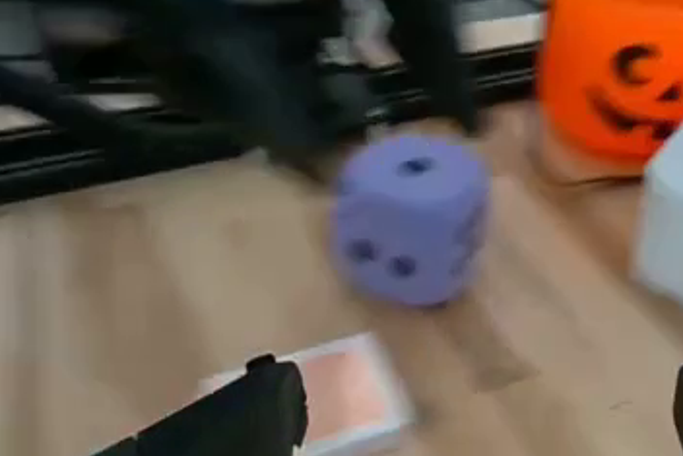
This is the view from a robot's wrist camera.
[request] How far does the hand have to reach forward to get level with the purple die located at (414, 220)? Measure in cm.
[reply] 25.0 cm
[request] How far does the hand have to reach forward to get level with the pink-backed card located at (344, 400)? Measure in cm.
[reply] 19.0 cm
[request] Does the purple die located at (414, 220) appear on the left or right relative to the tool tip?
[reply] left
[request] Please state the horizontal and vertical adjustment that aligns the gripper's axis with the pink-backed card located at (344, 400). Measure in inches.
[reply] 2.2 in left, then 4.7 in down
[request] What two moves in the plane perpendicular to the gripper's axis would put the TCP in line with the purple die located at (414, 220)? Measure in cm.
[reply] 2.1 cm left, then 3.9 cm down
